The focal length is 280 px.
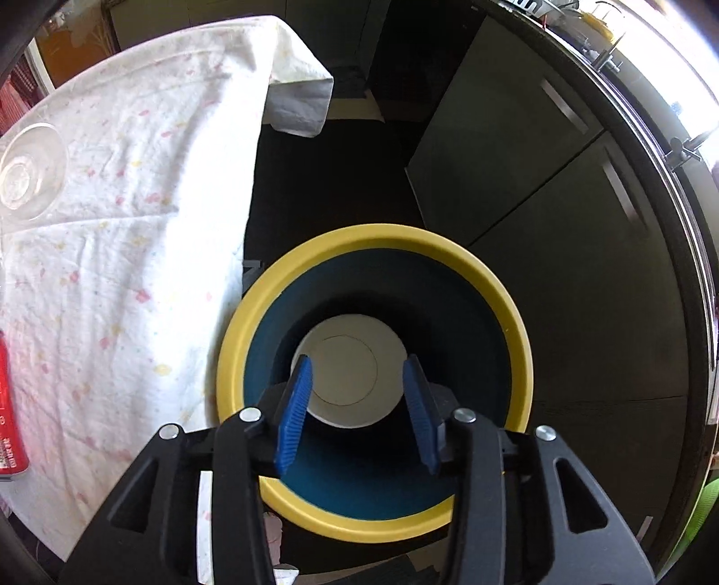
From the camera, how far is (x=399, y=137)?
0.92 metres

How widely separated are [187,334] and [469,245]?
67.6 centimetres

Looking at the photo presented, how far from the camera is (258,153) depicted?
0.90m

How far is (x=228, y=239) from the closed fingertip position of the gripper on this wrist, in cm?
10.6

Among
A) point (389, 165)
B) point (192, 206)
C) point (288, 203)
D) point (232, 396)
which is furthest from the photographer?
point (389, 165)

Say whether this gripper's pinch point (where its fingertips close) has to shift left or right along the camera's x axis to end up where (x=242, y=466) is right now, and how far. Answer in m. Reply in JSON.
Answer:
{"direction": "left", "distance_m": 0.029}

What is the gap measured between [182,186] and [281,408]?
129 mm

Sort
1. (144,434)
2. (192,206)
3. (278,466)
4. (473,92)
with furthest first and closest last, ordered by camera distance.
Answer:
(473,92)
(192,206)
(144,434)
(278,466)

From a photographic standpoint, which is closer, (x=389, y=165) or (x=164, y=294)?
(x=164, y=294)

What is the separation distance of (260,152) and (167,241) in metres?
0.98

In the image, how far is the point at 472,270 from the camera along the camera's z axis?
20.1 cm

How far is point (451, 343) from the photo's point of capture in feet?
0.84

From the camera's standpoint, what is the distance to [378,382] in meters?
0.31

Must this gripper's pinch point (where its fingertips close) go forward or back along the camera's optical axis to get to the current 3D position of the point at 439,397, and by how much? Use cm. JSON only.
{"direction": "back", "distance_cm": 4.0}

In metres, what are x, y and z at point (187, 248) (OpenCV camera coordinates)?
(-0.085, -0.024, 0.119)

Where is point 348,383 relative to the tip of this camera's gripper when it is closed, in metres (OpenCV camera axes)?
(-0.011, 0.065, 0.180)

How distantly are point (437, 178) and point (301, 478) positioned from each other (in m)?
0.79

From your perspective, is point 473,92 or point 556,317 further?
point 473,92

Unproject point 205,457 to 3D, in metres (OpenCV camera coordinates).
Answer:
(-0.045, 0.048, 0.063)

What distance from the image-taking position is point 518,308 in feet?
1.71

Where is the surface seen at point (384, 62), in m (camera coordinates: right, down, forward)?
(0.115, -0.963, 0.839)

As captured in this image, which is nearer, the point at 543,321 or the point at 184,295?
the point at 184,295

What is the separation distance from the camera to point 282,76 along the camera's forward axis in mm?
237

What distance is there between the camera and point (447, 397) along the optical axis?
0.09 meters

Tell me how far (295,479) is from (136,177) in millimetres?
237

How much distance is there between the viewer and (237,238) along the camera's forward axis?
0.17 metres

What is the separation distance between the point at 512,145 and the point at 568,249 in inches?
9.33
